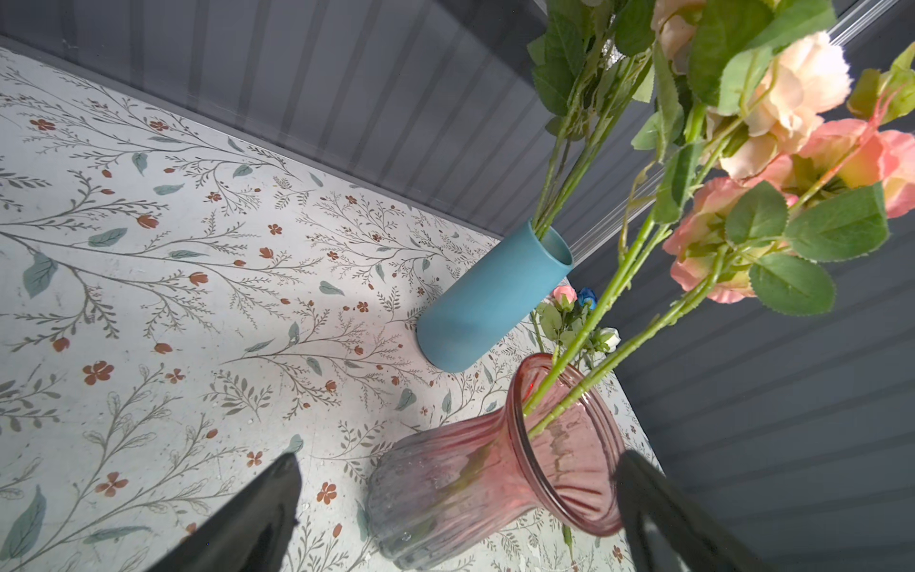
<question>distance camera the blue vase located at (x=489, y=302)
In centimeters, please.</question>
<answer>36.5 cm</answer>
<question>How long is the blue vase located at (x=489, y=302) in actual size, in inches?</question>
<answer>8.8 in</answer>
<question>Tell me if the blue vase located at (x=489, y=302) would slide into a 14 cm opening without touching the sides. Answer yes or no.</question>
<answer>yes</answer>
